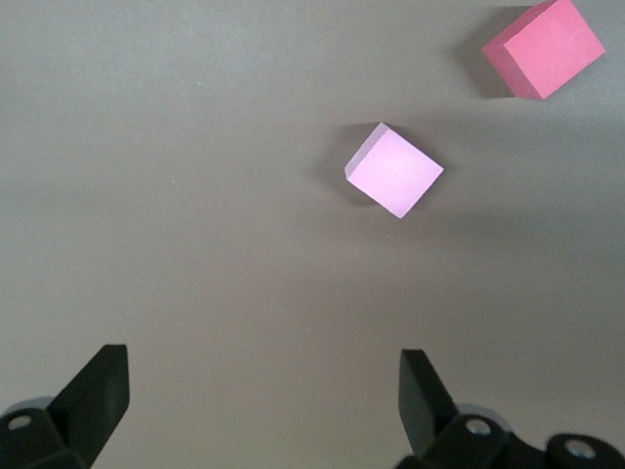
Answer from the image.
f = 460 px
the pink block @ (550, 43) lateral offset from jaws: 22.4 cm to the right
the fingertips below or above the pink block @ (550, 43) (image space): below
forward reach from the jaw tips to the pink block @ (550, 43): 23.4 cm
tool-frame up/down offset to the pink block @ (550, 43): 17.1 cm up
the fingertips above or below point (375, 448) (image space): above
